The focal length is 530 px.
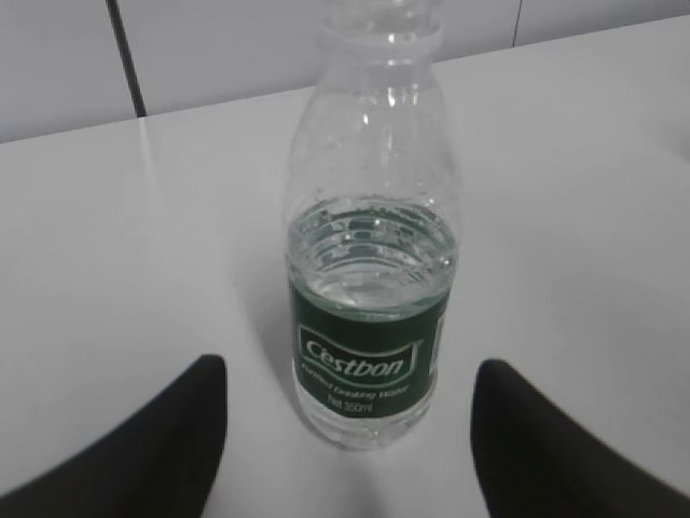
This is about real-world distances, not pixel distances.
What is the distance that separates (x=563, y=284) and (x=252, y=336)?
0.166 meters

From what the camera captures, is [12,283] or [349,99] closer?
[12,283]

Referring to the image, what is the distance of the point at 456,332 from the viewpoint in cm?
25.9

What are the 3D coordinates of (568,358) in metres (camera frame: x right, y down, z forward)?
(0.103, 0.054, 0.247)

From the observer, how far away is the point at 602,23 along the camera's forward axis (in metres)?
0.634

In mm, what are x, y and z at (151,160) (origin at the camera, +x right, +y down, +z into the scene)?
(-142, -59, 390)

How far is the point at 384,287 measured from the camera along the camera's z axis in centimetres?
16.2

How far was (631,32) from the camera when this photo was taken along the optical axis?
611 mm

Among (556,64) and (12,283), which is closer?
(12,283)

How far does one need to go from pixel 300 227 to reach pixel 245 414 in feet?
0.331

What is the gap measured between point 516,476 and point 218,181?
12.14 inches

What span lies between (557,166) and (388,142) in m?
0.124

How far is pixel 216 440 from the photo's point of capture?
110mm

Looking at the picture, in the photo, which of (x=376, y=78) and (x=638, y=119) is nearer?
(x=638, y=119)

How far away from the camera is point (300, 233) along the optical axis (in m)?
0.167

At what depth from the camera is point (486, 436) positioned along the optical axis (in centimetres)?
10.9

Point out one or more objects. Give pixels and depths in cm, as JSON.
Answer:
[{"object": "bottle", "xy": [367, 313], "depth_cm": 16.3}]

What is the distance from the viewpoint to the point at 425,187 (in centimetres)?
36.2
